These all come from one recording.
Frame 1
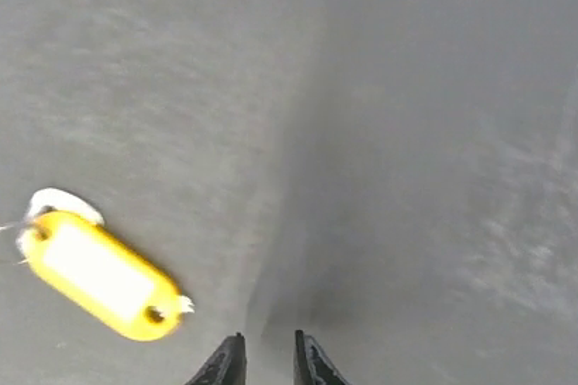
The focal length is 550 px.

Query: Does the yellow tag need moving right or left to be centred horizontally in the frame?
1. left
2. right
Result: 2.
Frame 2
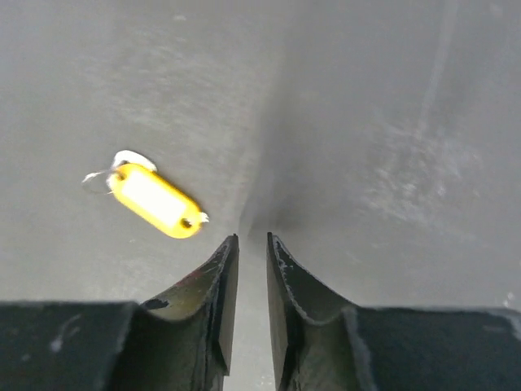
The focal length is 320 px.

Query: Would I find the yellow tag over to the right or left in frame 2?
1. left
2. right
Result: 1.
